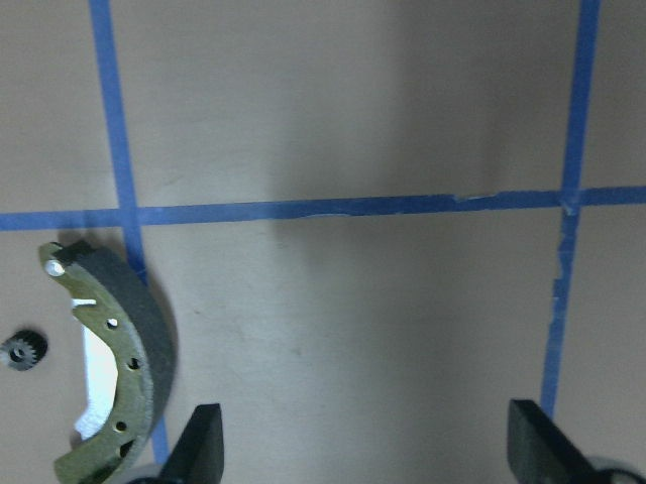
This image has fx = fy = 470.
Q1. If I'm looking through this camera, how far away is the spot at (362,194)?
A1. 263 millimeters.

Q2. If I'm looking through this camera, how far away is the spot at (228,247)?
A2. 272 millimeters.

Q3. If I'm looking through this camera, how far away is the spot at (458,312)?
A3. 285 millimeters.

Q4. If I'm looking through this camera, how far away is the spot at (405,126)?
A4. 252 millimeters.

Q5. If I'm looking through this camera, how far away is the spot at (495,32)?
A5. 238 millimeters.

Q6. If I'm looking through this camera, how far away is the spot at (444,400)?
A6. 304 millimeters.

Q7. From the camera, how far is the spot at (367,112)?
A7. 250 millimeters.

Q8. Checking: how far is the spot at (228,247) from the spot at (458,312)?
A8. 142 millimeters.

